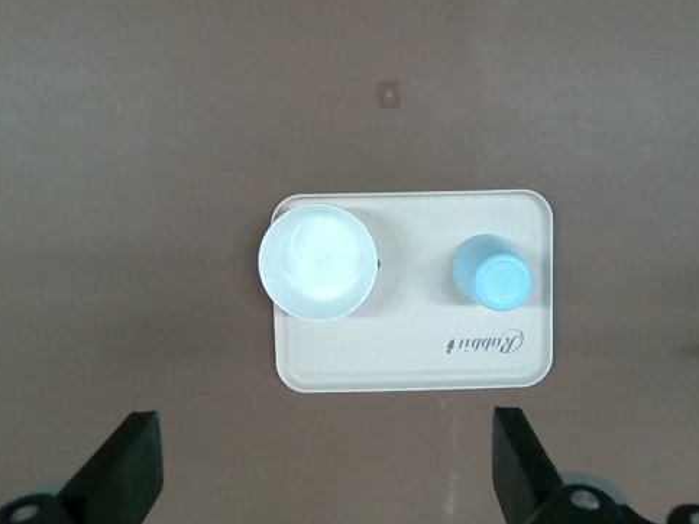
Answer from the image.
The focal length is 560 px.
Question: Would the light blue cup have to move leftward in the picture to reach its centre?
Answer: yes

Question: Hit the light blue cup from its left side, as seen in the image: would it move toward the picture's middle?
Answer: no

